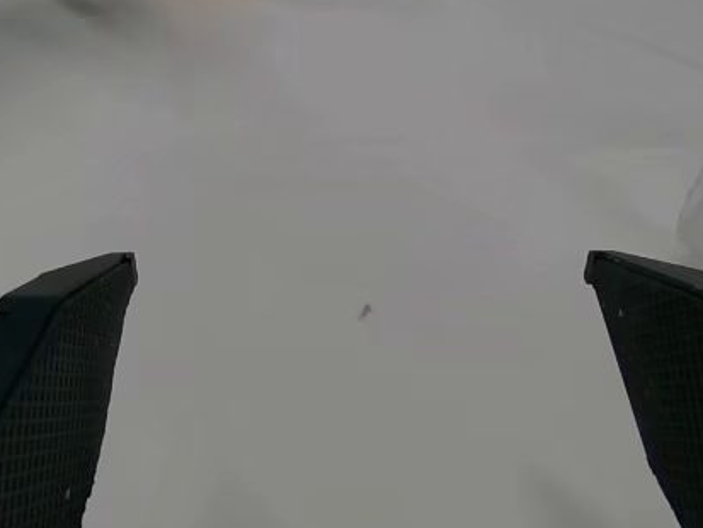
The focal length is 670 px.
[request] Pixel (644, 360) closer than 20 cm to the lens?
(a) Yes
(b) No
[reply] (a) Yes
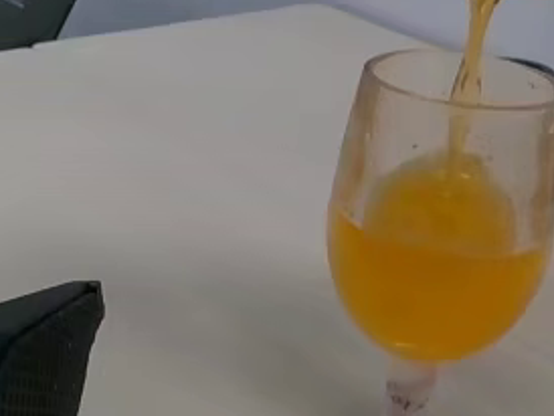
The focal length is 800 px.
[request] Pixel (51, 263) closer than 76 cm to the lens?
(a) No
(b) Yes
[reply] (b) Yes
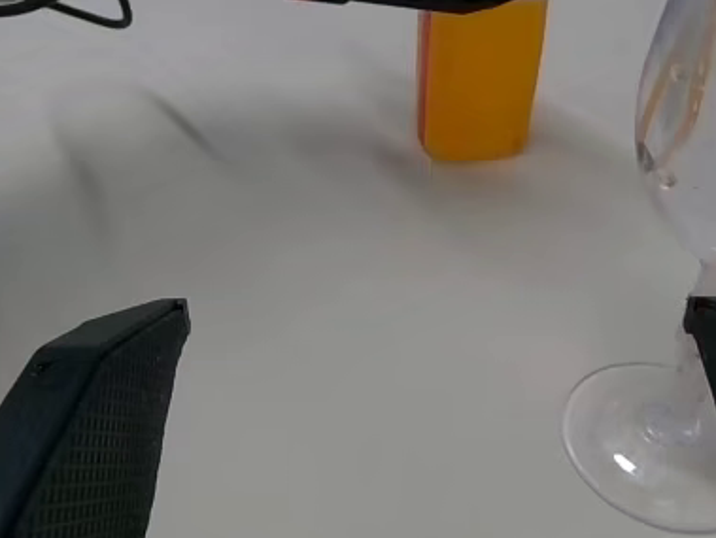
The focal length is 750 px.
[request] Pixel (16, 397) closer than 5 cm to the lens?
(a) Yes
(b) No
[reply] (b) No
